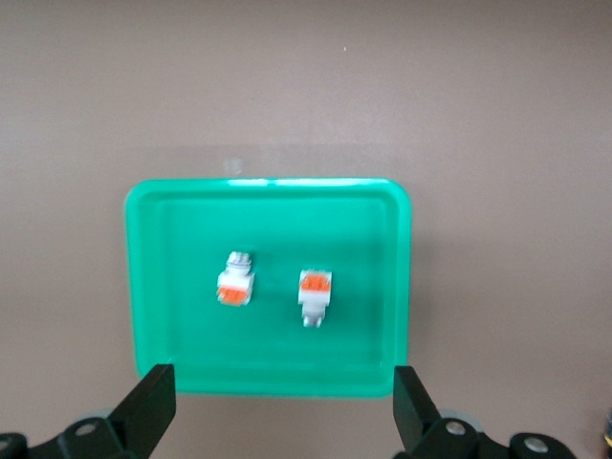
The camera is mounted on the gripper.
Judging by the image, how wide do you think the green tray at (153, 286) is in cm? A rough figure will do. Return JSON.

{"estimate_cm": 33}

